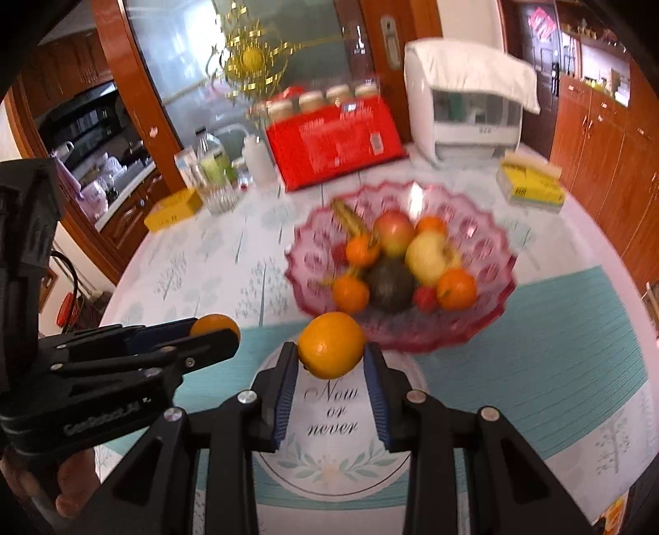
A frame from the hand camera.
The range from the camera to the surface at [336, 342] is 4 inches.
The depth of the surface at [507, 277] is 9 inches.
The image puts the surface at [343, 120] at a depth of 18 inches.
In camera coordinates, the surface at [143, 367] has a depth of 3 inches.
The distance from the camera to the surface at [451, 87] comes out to 12 inches.
